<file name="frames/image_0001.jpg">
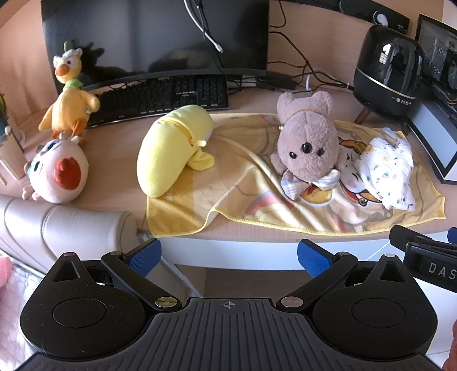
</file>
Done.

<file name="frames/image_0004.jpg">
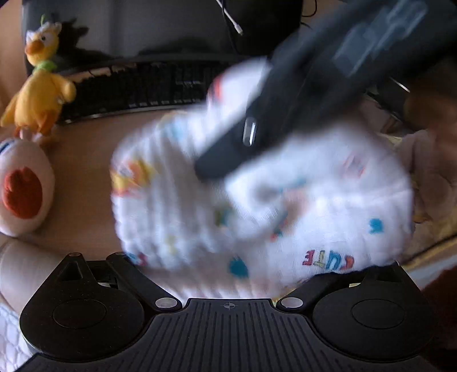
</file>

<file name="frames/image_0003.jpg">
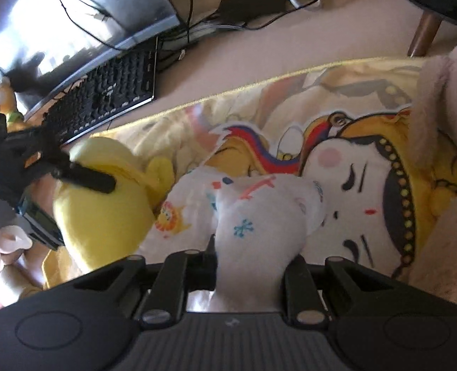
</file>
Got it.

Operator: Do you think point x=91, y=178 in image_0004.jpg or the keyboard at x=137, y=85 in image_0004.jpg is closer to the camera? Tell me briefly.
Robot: Going with point x=91, y=178 in image_0004.jpg.
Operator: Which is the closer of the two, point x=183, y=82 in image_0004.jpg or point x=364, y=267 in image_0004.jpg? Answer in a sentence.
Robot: The nearer one is point x=364, y=267 in image_0004.jpg.
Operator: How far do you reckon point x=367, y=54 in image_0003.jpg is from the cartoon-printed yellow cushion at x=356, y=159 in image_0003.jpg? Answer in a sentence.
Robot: That's roughly 14.5 centimetres.
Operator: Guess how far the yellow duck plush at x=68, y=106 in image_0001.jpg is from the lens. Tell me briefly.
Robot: 40.2 centimetres from the camera.
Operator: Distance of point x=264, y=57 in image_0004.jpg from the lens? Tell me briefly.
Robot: Looks like 38.0 centimetres.
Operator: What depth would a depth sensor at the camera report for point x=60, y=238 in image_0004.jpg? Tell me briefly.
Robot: Depth: 22.6 centimetres.
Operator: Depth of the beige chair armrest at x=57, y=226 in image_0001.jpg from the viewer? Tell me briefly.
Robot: Depth: 27.2 centimetres.
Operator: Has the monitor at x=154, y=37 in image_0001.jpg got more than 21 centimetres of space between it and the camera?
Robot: Yes
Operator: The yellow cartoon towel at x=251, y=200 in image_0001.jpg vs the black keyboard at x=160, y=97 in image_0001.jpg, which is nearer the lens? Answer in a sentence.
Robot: The yellow cartoon towel sits closer.
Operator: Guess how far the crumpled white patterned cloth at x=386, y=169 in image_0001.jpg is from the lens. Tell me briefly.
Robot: 34.0 centimetres from the camera.
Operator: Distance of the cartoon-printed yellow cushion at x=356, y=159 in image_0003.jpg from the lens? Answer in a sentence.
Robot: The cartoon-printed yellow cushion at x=356, y=159 in image_0003.jpg sits about 19.9 centimetres away.
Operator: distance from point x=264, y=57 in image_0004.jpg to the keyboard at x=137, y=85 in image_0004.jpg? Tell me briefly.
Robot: Around 27.6 centimetres.
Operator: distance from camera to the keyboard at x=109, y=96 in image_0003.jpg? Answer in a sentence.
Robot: That's 41.8 centimetres.
